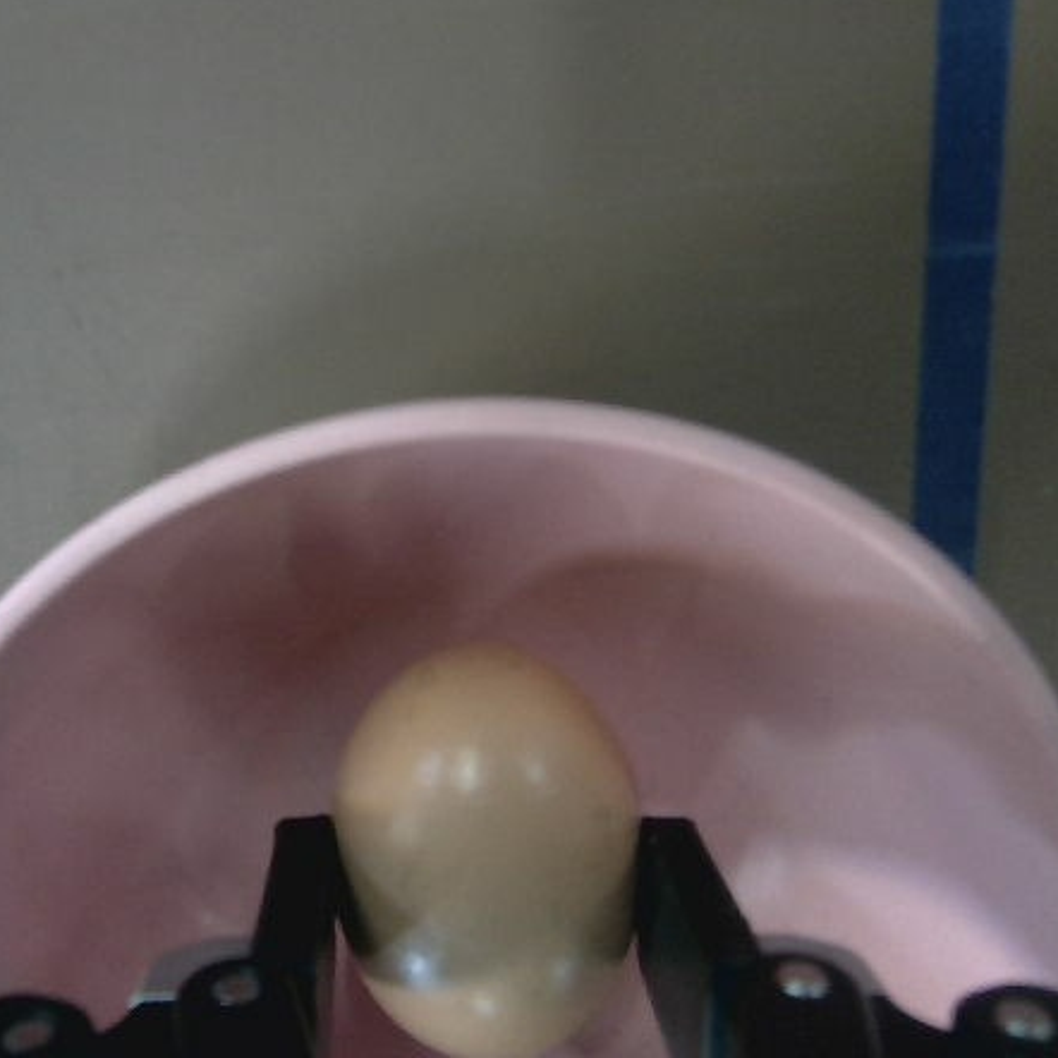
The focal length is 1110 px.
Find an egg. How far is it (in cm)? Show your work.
Pixel: (482, 829)
Endpoints: (341, 853), (635, 853)
Size in the image = 635 − 341 = 294 px
True size ≈ 3.8 cm
Depth = focal length × true size / size in the image = 1110 × 3.8 / 294 = 14.3 cm
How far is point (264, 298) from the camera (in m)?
0.152
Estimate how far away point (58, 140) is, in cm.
14.8
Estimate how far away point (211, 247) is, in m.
0.151
